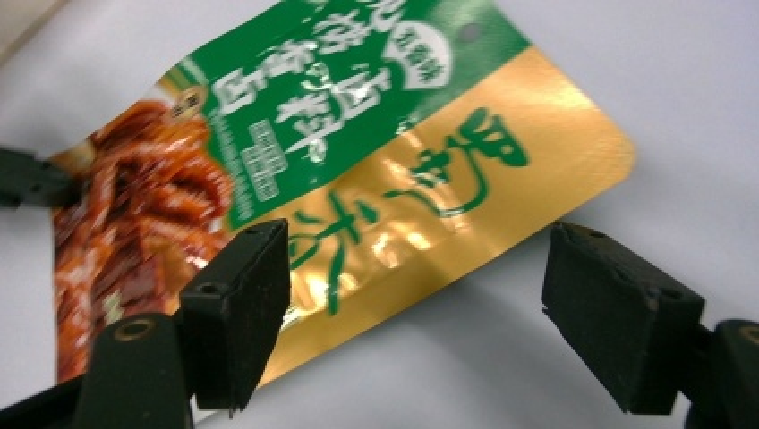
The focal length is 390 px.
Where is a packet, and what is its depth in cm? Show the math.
Pixel: (375, 120)
Opposite edges: (58, 315), (534, 47)
Size in the image = sqrt((534 - 58)^2 + (315 - 47)^2) = 546 px
Actual size: about 23.7 cm
Distance = focal length * actual size / size in the image = 390 * 23.7 / 546 = 16.9 cm
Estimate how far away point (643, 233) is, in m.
0.134
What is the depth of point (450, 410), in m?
0.127
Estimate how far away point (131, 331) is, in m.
0.064
